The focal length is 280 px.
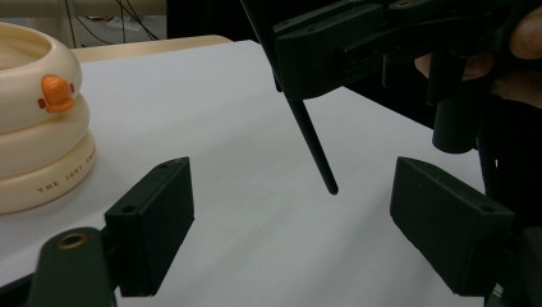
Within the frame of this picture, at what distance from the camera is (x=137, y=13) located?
58.94 inches

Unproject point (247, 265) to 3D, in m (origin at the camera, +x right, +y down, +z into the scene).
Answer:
(-0.017, 0.080, 0.199)

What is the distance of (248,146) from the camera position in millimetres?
308

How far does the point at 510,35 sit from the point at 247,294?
190 mm

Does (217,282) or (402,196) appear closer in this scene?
(402,196)

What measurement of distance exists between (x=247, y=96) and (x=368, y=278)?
0.912 feet

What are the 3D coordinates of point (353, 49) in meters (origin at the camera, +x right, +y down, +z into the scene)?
(0.028, -0.035, 0.094)

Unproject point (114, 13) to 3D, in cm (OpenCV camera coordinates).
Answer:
(-81.9, -73.4, 143.9)

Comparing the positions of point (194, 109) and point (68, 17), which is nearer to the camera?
point (194, 109)

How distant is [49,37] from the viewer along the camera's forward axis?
18.8 cm

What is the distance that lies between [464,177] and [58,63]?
1.399ft

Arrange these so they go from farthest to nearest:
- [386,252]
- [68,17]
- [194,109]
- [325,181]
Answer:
[68,17], [194,109], [386,252], [325,181]

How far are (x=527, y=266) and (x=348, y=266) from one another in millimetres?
171

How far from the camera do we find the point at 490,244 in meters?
0.068

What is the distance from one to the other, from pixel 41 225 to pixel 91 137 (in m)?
0.073

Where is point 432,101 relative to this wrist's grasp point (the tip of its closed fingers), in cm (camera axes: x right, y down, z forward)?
(6.5, -3.2, 1.4)

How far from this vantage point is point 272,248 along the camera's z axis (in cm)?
21.5

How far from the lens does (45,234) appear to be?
0.182m

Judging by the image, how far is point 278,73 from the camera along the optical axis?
101mm

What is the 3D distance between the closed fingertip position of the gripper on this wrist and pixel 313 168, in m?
0.195

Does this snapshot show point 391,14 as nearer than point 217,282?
Yes

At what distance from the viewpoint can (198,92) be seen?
375 mm

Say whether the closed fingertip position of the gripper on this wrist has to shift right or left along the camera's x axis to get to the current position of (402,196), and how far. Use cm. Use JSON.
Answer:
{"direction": "right", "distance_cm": 3.7}

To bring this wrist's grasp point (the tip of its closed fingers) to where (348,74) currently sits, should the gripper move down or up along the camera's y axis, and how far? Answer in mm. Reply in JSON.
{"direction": "up", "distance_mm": 36}

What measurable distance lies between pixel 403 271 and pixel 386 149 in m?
0.179

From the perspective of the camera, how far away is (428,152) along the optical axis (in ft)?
1.239

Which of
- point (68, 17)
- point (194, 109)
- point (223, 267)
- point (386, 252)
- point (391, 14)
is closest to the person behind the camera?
point (391, 14)
